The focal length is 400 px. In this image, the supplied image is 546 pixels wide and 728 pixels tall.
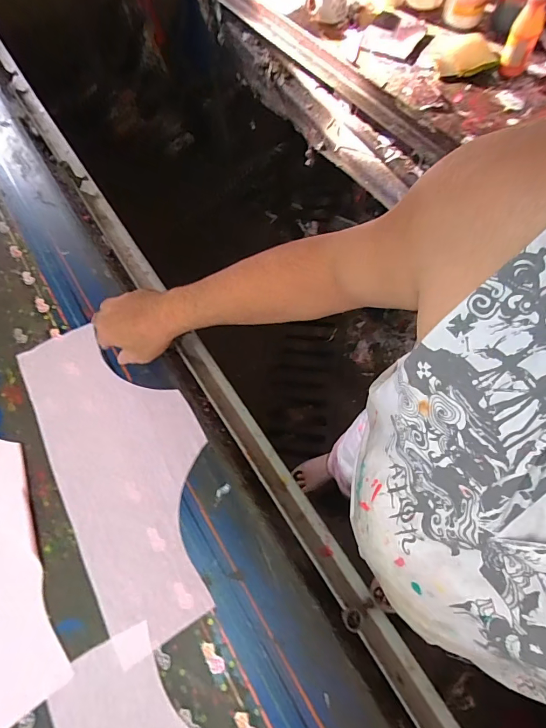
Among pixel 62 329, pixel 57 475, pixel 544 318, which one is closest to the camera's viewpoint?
pixel 544 318

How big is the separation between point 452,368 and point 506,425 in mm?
51

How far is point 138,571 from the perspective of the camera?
20.73 inches

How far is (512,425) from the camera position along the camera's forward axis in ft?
0.79

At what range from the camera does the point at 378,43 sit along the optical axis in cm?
92.6

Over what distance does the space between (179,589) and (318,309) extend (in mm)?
390

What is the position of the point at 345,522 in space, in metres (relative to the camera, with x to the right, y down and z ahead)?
(0.241, 0.522, 1.309)

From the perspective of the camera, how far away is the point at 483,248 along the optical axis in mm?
239

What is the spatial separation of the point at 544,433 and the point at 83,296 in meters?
0.72

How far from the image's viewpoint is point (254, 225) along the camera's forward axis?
203.5 centimetres

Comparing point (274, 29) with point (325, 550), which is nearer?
point (325, 550)

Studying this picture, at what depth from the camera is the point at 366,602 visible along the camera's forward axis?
18.59 inches

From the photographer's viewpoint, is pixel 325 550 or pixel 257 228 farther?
pixel 257 228

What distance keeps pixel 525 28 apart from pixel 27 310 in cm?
109.5

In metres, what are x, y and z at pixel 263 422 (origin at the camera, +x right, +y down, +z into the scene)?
(-0.032, 0.219, 1.509)

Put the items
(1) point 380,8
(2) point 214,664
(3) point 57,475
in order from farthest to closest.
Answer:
(1) point 380,8 > (3) point 57,475 > (2) point 214,664

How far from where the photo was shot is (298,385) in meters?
1.63

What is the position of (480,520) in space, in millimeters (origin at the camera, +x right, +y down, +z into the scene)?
(147, 110, 274)

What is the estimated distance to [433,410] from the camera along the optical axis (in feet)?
0.97

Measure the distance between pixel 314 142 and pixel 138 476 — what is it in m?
1.03

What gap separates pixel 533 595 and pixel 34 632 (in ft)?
1.80

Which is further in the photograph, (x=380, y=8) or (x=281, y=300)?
(x=380, y=8)

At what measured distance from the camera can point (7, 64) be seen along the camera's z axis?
109.6 centimetres
